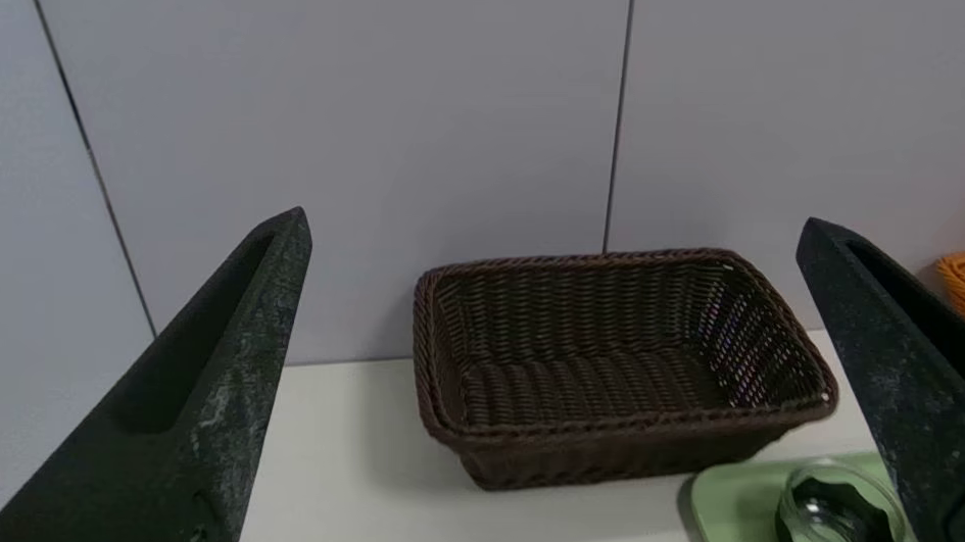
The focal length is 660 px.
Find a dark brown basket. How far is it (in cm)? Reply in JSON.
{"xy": [618, 364], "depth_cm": 60.2}
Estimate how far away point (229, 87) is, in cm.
47.8
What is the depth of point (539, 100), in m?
0.51
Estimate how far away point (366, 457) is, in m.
0.53
